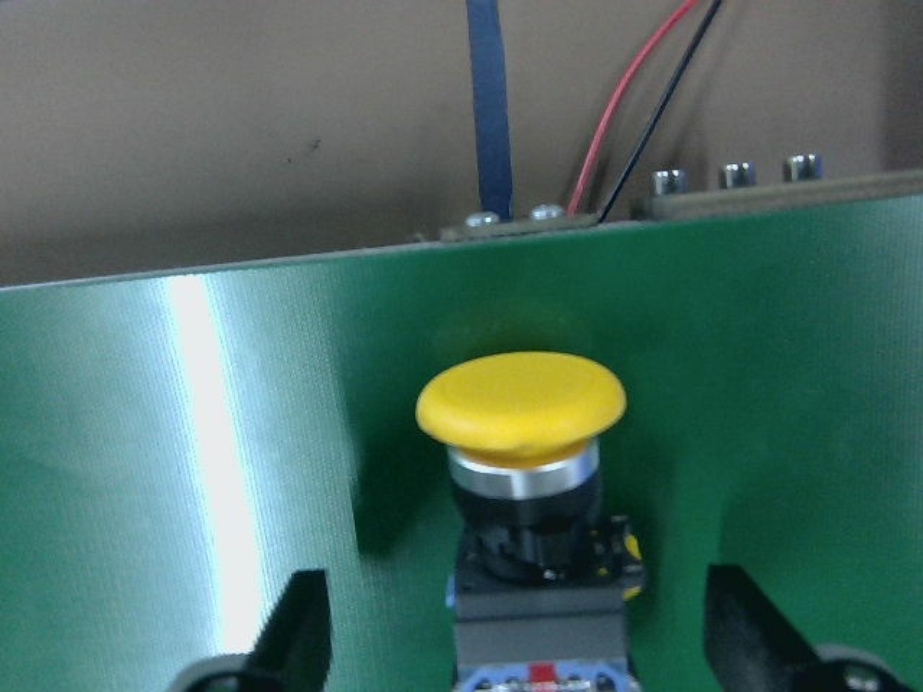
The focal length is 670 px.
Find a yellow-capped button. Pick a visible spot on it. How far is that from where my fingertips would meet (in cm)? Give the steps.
Where the fingertips would meet: at (513, 587), depth: about 16.0 cm
Yellow-capped button: at (524, 410), depth: about 12.1 cm
Ahead = object depth - fingertip depth = 12.1 - 16.0 = -3.9 cm
Right of the fingertips: about -0.1 cm
Down from the fingertips: about -4.6 cm
Distance = sqrt(ahead^2 + right^2 + down^2) = sqrt((-3.9)^2 + (-0.1)^2 + (-4.6)^2) = 6.0 cm
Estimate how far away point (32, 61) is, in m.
0.206
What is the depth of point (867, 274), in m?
0.140
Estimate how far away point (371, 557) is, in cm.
15.8
